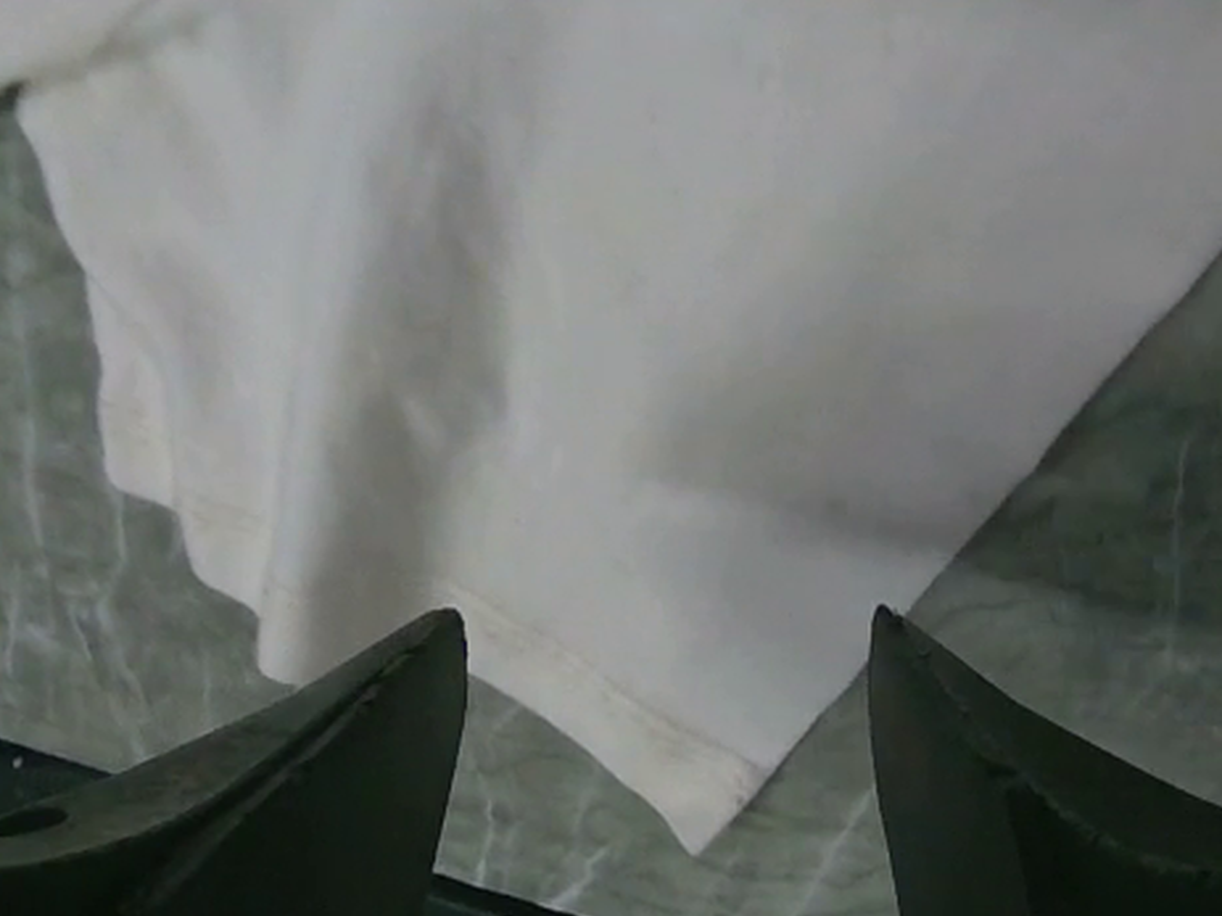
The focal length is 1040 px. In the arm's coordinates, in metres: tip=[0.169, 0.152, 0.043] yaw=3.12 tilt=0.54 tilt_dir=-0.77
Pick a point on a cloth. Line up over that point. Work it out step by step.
Cloth: at (600, 265)
Spot straight below the gripper: (752, 525)
Gap right in the picture ≈ -0.027 m
Gap up in the picture ≈ 0.042 m
Picture right, in the arm's axes = (cos(yaw), sin(yaw)) = (cos(3.12), sin(3.12)) = (-1.000, 0.022)
Picture up, in the arm's axes = (-sin(yaw), cos(yaw)) = (-0.022, -1.000)
Move = gap right × picture right + gap up × picture up = -0.027 × (-1.000, 0.022) + 0.042 × (-0.022, -1.000) = (0.026, -0.043) m
New position = tip + move = (0.169, 0.152) + (0.026, -0.043) = (0.195, 0.109) m
Distance to move = √(0.026² + (-0.043)²) = 0.050 m
Lined up before the move (within 0.02 m)? 0.050 ≥ 0.02, so no
